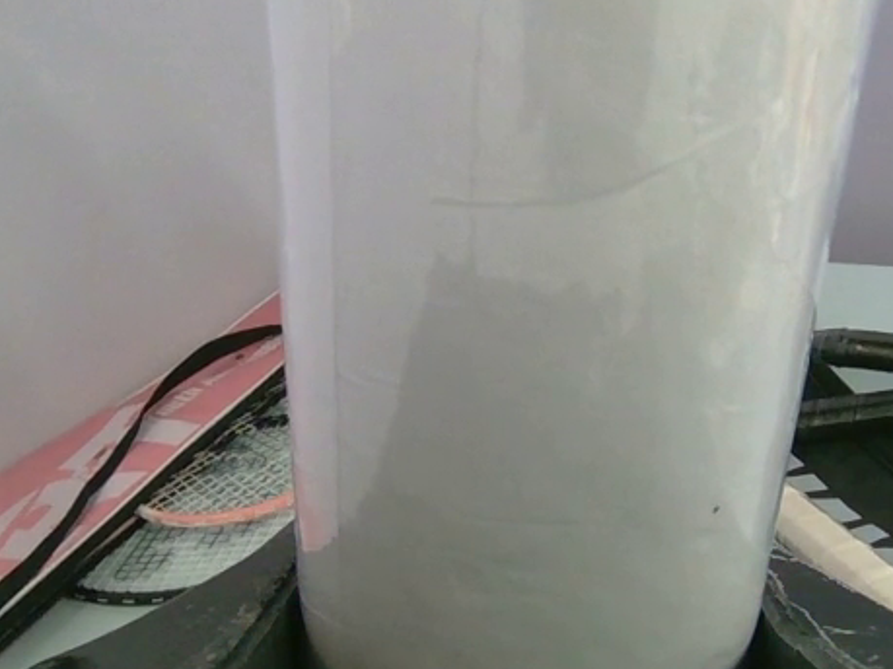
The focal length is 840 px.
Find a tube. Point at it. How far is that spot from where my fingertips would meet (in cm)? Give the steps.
Where the fingertips would meet: pixel (529, 503), depth ≈ 14.9 cm
Tube: pixel (569, 100), depth ≈ 6.0 cm
Ahead = object depth - fingertip depth = 6.0 - 14.9 = -8.9 cm
Right of the fingertips ≈ 0.4 cm
Down from the fingertips ≈ -4.0 cm
Distance = √(ahead² + right² + down²) = √((-8.9)² + 0.4² + (-4.0)²) = 9.8 cm
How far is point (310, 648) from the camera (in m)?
0.092
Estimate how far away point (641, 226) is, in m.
0.064
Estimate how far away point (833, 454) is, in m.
0.495
